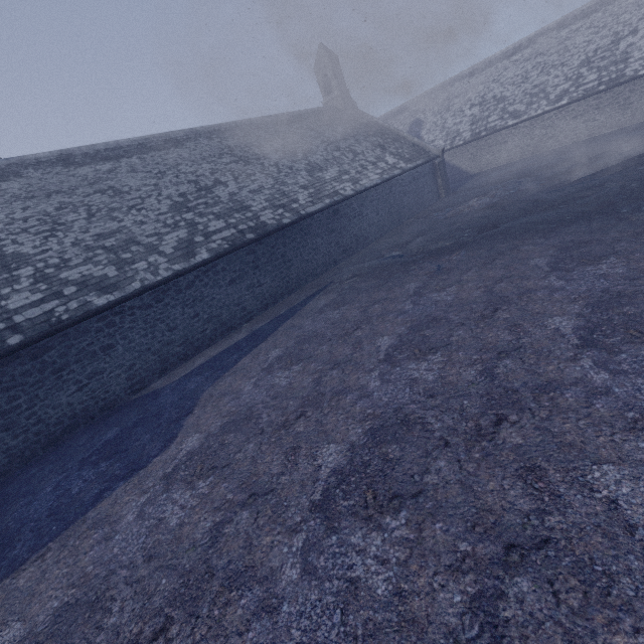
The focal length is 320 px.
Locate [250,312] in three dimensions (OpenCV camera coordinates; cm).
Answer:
(-293, -39, 1312)

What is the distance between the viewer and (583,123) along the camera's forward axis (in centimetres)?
2416

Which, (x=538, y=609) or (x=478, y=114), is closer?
(x=538, y=609)

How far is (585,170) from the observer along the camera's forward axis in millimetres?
15453

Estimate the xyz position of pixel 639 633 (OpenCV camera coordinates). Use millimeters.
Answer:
(2272, 2229, 2305)

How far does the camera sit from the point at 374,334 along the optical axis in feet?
26.3

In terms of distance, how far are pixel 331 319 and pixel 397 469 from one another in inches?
241

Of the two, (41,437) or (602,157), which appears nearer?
(41,437)

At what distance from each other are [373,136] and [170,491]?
2451cm

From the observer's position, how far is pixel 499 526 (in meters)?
3.23

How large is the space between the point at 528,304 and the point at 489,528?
4975 millimetres

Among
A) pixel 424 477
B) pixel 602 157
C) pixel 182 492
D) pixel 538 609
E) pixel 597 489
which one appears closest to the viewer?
pixel 538 609

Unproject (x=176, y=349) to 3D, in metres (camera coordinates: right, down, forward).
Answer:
(-5.04, 0.96, 11.16)

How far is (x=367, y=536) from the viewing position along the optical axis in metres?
3.62

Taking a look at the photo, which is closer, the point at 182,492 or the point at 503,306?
the point at 182,492

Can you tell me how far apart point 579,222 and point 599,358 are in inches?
283

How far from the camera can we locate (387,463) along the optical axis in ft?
14.5

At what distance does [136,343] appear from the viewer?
10297 mm

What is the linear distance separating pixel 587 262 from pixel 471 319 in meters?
3.17

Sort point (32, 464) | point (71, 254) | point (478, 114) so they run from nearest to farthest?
1. point (32, 464)
2. point (71, 254)
3. point (478, 114)

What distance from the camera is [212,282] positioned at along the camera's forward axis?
12016 mm

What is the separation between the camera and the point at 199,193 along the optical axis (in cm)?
1419

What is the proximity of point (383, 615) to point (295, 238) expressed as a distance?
13.5 m
